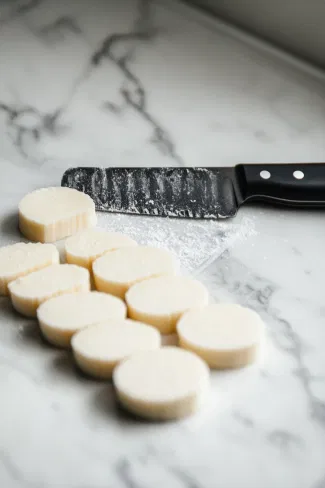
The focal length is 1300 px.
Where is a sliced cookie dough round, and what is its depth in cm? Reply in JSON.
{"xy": [162, 383], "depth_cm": 75.9}
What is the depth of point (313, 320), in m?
0.848
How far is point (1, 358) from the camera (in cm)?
80.4
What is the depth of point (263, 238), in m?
0.937
